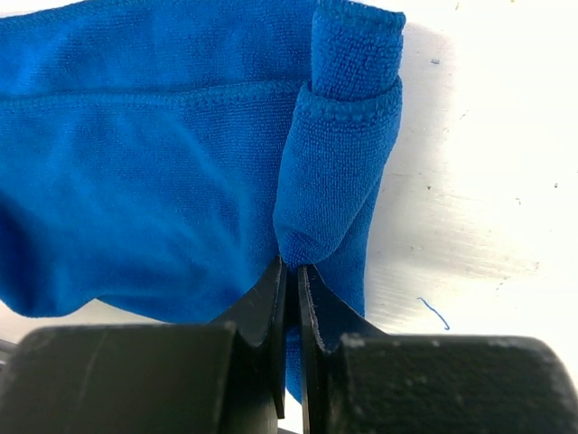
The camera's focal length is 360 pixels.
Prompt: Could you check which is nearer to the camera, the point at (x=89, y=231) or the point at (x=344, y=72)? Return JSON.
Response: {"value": "point at (x=344, y=72)"}

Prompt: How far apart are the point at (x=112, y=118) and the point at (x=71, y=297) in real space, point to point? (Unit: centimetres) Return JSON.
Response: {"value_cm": 12.6}

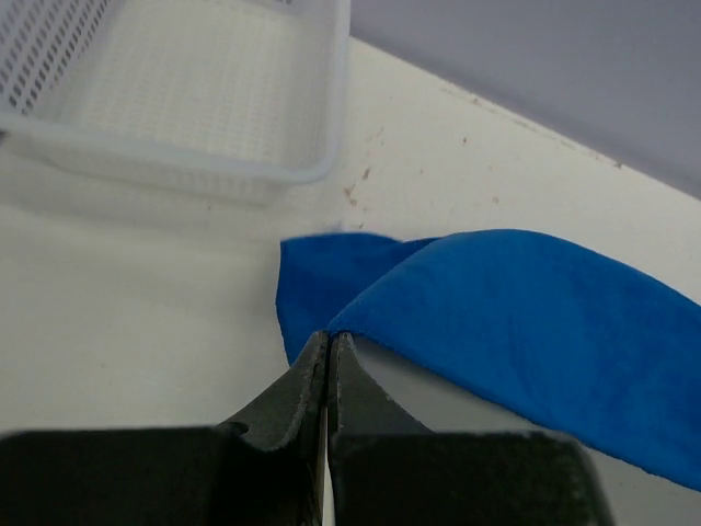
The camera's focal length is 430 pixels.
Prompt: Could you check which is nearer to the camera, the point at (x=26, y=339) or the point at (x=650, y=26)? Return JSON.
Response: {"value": "point at (x=26, y=339)"}

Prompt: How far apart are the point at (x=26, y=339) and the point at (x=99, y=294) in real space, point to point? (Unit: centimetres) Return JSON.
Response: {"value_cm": 5.6}

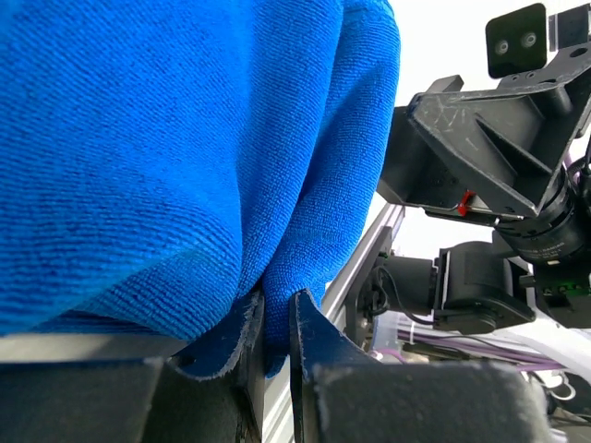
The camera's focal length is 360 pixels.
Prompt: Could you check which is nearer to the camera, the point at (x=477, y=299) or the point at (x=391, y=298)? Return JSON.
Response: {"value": "point at (x=477, y=299)"}

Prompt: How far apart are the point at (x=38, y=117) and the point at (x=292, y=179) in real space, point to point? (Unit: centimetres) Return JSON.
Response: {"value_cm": 7.6}

